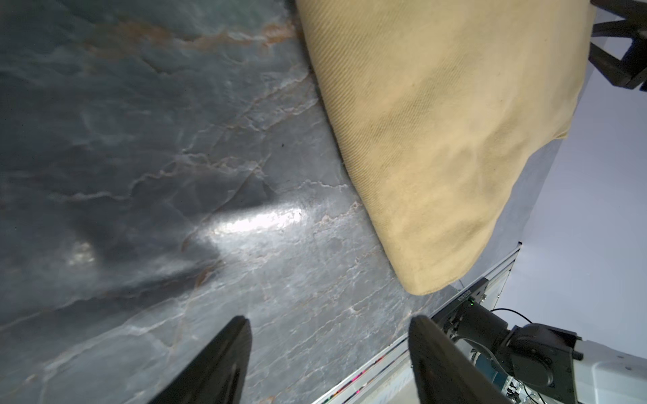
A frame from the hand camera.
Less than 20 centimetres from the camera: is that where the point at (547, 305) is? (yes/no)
No
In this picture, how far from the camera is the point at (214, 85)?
8.5 centimetres
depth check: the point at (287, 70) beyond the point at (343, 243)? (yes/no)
No
